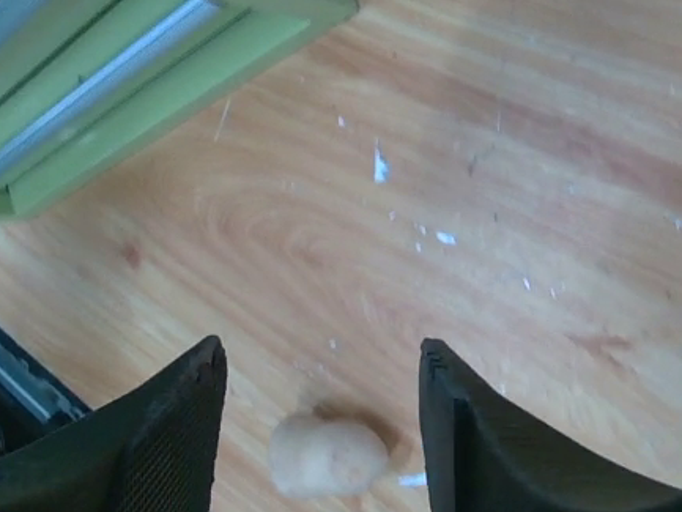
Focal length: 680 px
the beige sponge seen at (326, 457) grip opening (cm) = 3
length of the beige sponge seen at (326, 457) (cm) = 5
